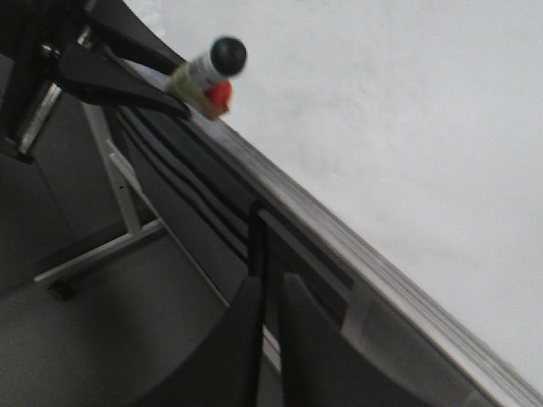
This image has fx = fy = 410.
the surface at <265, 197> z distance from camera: 32.9 cm
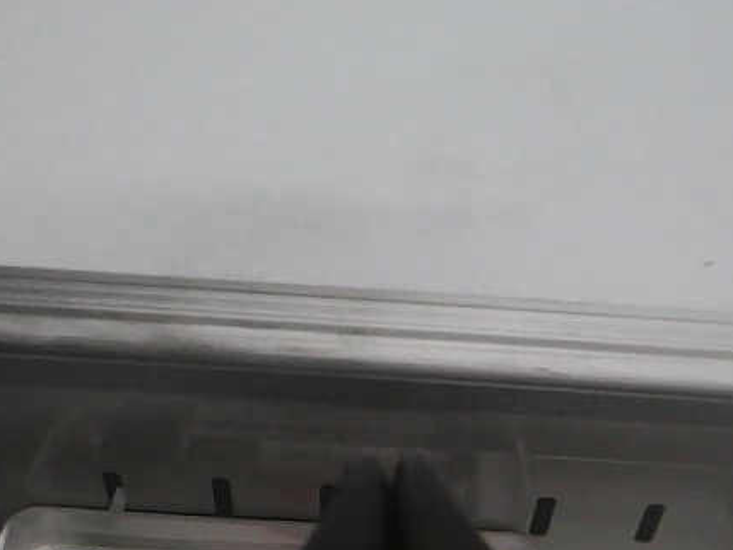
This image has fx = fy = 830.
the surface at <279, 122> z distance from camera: 21.2 cm
